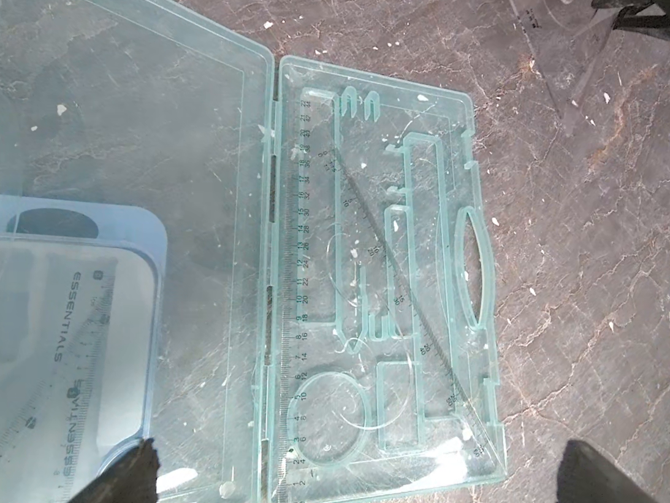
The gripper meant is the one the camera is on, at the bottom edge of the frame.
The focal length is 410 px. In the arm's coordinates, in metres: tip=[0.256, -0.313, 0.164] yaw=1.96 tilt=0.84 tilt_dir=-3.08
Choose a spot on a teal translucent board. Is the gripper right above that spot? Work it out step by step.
Teal translucent board: pixel (190, 272)
Going straight down, the gripper lands at: (267, 421)
Offset right in the image ≈ -0.049 m
Offset up in the image ≈ 0.074 m
Image right, in the arm's axes = (cos(yaw), sin(yaw)) = (cos(1.96), sin(1.96)) = (-0.379, 0.925)
Image up, in the arm's axes = (-sin(yaw), cos(yaw)) = (-0.925, -0.379)
Move = offset right · image right + offset up · image up = -0.049 · (-0.379, 0.925) + 0.074 · (-0.925, -0.379) = (-0.050, -0.073) m
New position = tip + move = (0.256, -0.313) + (-0.050, -0.073) = (0.206, -0.386) m
Length of the move = √((-0.050)² + (-0.073)²) = 0.088 m
Lined up (within 0.02 m)? 0.088 ≥ 0.02, so no
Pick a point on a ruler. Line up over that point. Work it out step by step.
Ruler: pixel (38, 461)
Going straight down, the gripper lands at: (267, 421)
Offset right in the image ≈ -0.097 m
Offset up in the image ≈ -0.011 m
Image right, in the arm's axes = (cos(yaw), sin(yaw)) = (cos(1.96), sin(1.96)) = (-0.379, 0.925)
Image up, in the arm's axes = (-sin(yaw), cos(yaw)) = (-0.925, -0.379)
Move = offset right · image right + offset up · image up = -0.097 · (-0.379, 0.925) + (-0.011) · (-0.925, -0.379) = (0.047, -0.086) m
New position = tip + move = (0.256, -0.313) + (0.047, -0.086) = (0.303, -0.399) m
Length of the move = √(0.047² + (-0.086)²) = 0.098 m
Lined up already (within 0.02 m)? 0.098 ≥ 0.02, so no
